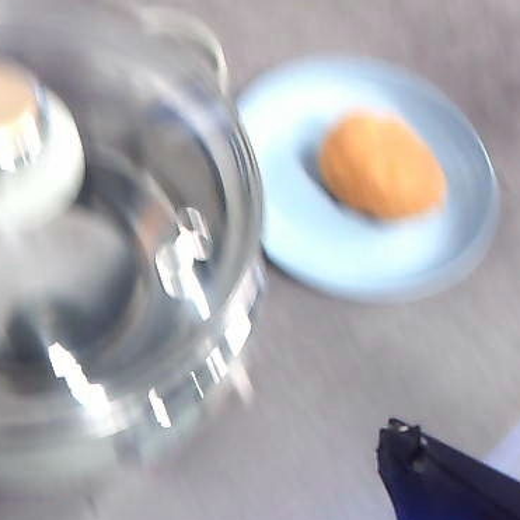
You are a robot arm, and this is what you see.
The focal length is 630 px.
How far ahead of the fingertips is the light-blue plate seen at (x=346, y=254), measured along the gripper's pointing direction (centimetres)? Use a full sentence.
Moving straight along its axis, the tool tip reaches the level of the light-blue plate seen at (x=346, y=254) after 32.5 centimetres.
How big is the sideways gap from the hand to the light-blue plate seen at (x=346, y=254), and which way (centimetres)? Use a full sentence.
Lining my fingers up with the light-blue plate seen at (x=346, y=254) takes a sideways move of 12.7 centimetres right.
